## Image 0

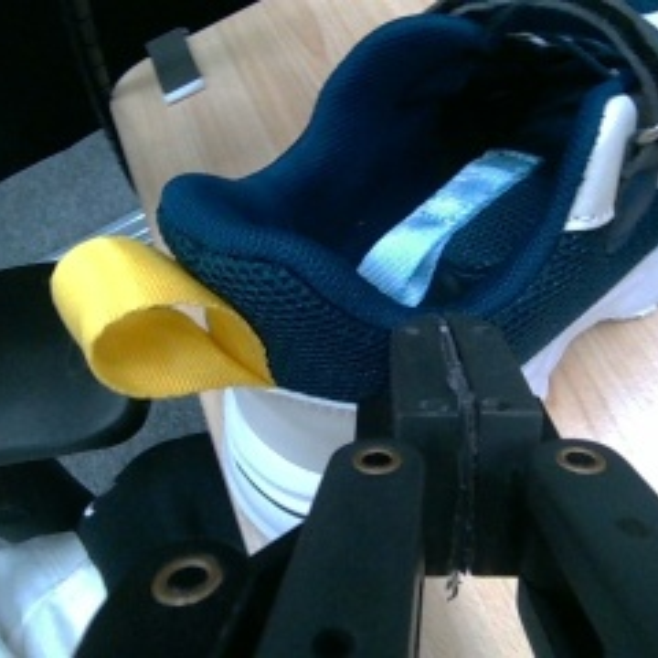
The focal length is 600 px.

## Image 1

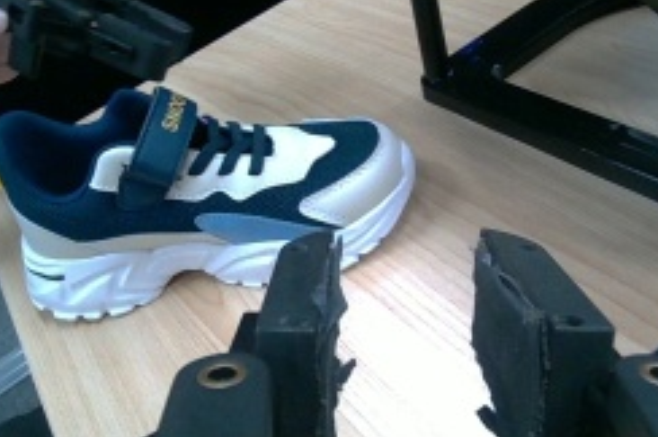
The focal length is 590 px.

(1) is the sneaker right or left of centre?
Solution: left
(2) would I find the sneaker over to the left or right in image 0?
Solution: right
